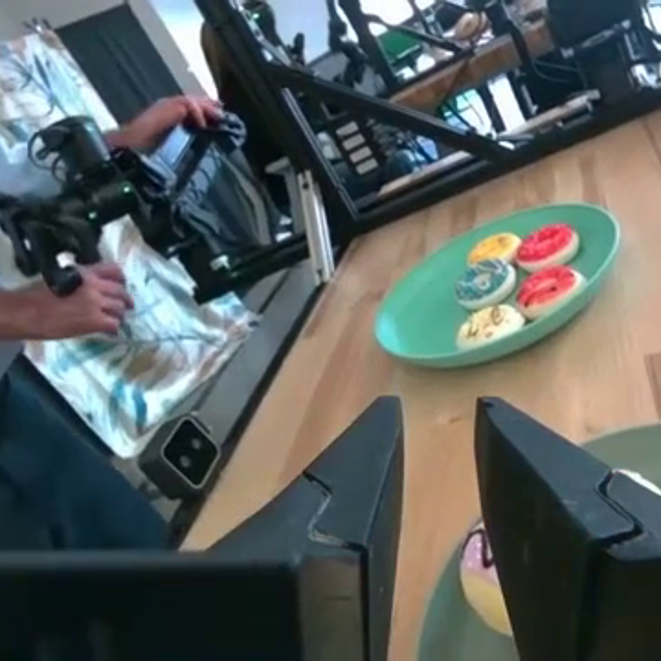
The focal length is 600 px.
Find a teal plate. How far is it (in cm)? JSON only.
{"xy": [421, 313], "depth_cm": 49.9}
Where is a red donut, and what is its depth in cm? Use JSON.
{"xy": [548, 248], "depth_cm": 46.1}
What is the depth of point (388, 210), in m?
0.77
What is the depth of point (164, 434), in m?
0.44
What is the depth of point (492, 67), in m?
1.64
